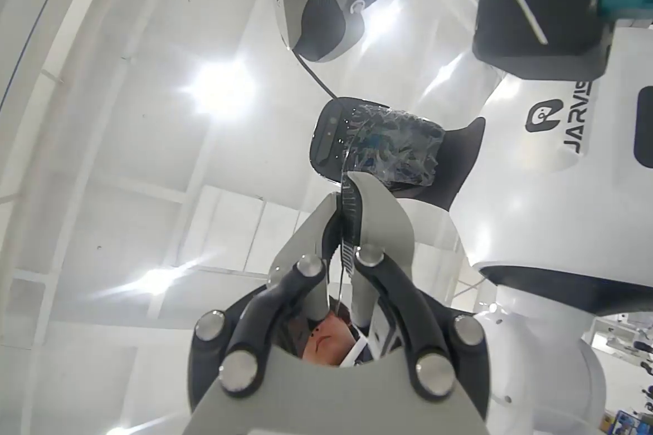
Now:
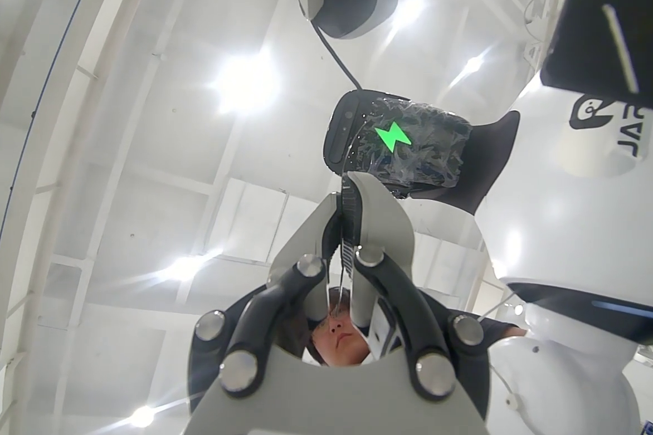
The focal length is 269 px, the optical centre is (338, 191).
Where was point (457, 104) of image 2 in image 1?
[431, 111]
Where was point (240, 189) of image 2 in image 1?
[216, 196]
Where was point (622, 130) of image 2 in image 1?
[567, 131]
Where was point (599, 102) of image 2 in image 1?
[549, 109]
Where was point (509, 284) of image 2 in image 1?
[481, 270]
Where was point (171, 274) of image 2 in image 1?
[142, 288]
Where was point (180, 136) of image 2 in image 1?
[151, 142]
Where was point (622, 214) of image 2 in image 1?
[570, 201]
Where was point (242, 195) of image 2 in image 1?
[217, 202]
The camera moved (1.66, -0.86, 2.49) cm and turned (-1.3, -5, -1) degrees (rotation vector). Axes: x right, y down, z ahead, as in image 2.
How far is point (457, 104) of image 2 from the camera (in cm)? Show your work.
In image 1: (431, 111)
Lens distortion: small
With the camera's turn undone = (431, 111) rotated by (1.3, 5, 1) degrees = (460, 103)
Disparity in x = 460 - 457 = 3 px, too small to triangulate
Depth: about 483.2 cm
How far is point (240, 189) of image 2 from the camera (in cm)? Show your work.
In image 1: (216, 196)
Lens distortion: small
With the camera's turn undone = (216, 196) rotated by (1.3, 5, 1) degrees = (243, 188)
Disparity in x = 243 - 240 = 3 px, too small to triangulate
Depth: about 399.7 cm
